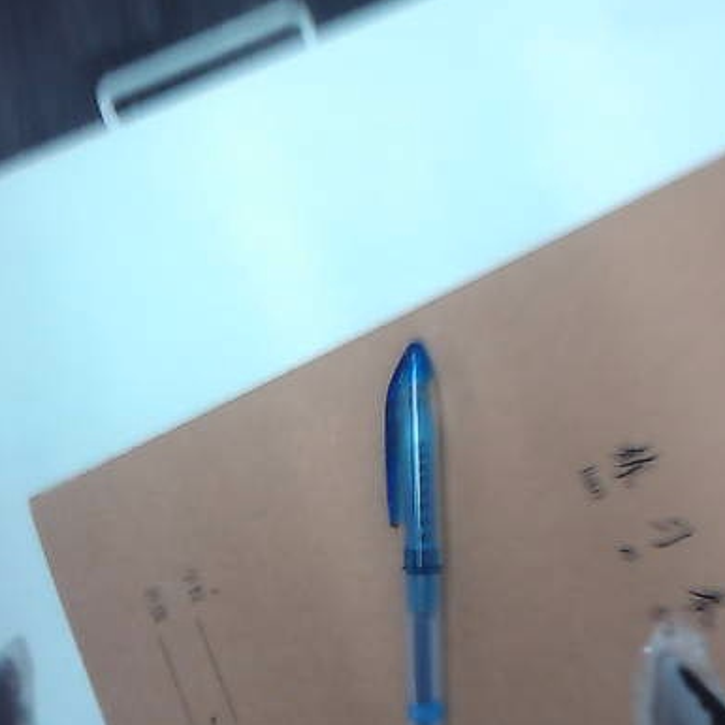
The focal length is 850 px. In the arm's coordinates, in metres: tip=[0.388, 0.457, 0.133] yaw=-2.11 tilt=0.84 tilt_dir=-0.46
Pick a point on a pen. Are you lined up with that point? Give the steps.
Pen: pixel (411, 420)
Where the gripper would land if it went straight down: (422, 624)
Offset right in the picture ≈ -0.004 m
Offset up in the picture ≈ 0.058 m
Picture right, in the arm's axes = (cos(yaw), sin(yaw)) = (cos(-2.11), sin(-2.11)) = (-0.513, -0.858)
Picture up, in the arm's axes = (-sin(yaw), cos(yaw)) = (0.858, -0.513)
Move = offset right × picture right + offset up × picture up = -0.004 × (-0.513, -0.858) + 0.058 × (0.858, -0.513) = (0.052, -0.026) m
Goal = tip + move = (0.388, 0.457) + (0.052, -0.026) = (0.440, 0.431) m
Length of the move = √(0.052² + (-0.026)²) = 0.058 m
Lined up (within 0.02 m)? 0.058 ≥ 0.02, so no
